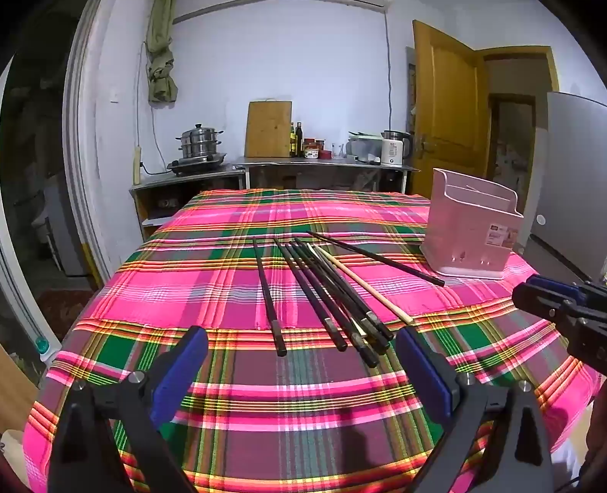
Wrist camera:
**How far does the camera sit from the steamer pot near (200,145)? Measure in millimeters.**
Close to 1255mm.

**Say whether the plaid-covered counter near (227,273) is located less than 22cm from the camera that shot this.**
no

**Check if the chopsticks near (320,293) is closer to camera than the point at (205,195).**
yes

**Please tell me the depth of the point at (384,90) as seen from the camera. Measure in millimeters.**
1522mm.

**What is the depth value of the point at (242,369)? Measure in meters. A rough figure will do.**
Roughly 0.17m.

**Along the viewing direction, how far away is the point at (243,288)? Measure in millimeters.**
I'd say 265mm.

